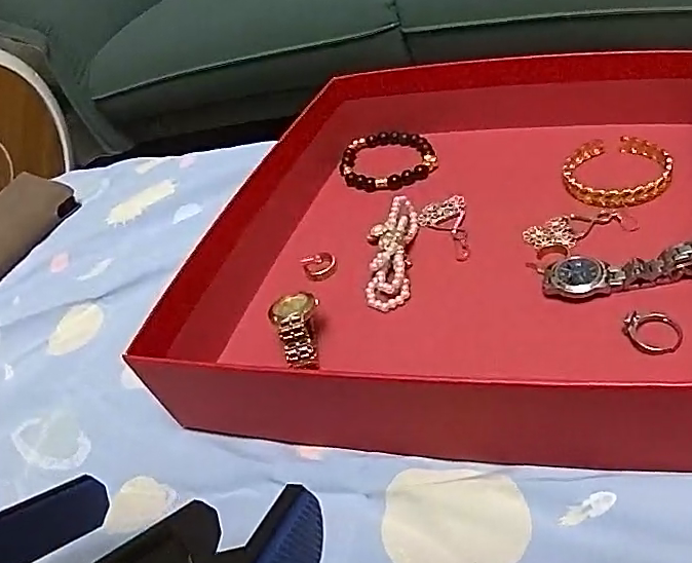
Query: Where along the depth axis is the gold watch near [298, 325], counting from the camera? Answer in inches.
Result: 10.7 in from the camera.
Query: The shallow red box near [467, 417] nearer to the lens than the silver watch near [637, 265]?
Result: yes
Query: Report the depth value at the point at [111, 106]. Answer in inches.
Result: 47.6 in from the camera.
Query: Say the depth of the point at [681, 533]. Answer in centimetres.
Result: It's roughly 16.4 cm from the lens.
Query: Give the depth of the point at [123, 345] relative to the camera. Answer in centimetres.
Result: 34.7 cm.
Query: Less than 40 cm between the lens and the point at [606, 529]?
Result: yes
